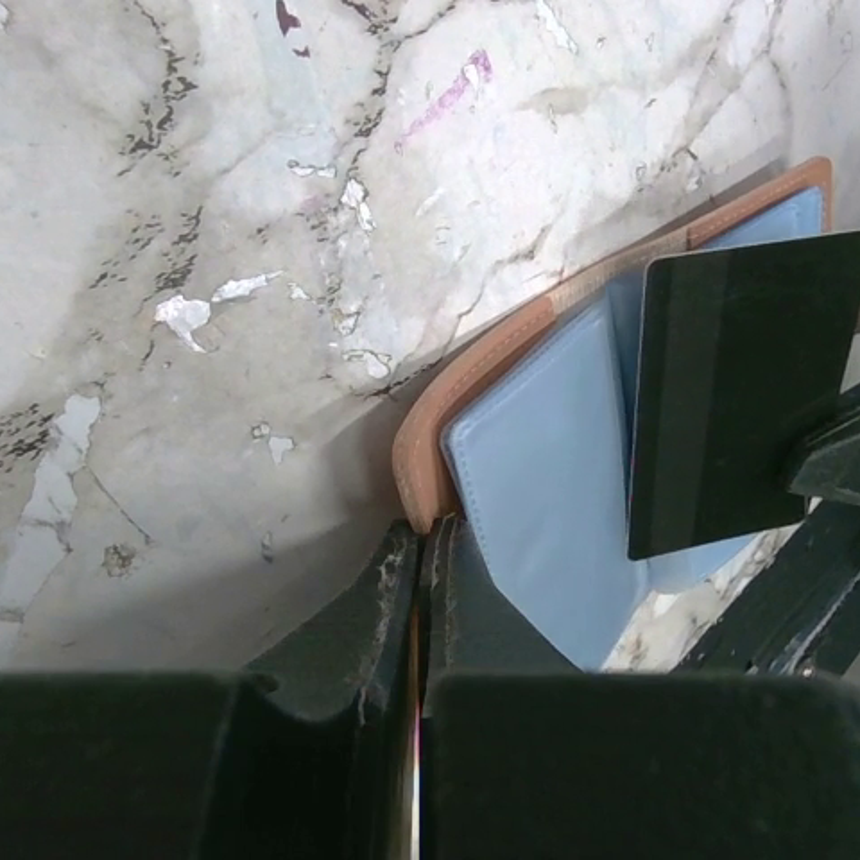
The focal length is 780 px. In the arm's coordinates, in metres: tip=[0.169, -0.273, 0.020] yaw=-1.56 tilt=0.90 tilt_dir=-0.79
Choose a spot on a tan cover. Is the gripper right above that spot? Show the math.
Tan cover: pixel (493, 359)
Where the gripper would land: (401, 523)
Offset right in the image ≈ 0.018 m
Offset up in the image ≈ 0.032 m
Image right, in the arm's axes = (cos(yaw), sin(yaw)) = (cos(-1.56), sin(-1.56)) = (0.011, -1.000)
Image up, in the arm's axes = (-sin(yaw), cos(yaw)) = (1.000, 0.011)
Move = offset right · image right + offset up · image up = 0.018 · (0.011, -1.000) + 0.032 · (1.000, 0.011) = (0.032, -0.018) m
Target = tip + move = (0.169, -0.273) + (0.032, -0.018) = (0.201, -0.291) m
Distance to move = √(0.032² + (-0.018)²) = 0.037 m
Lined up (within 0.02 m)? 0.037 ≥ 0.02, so no
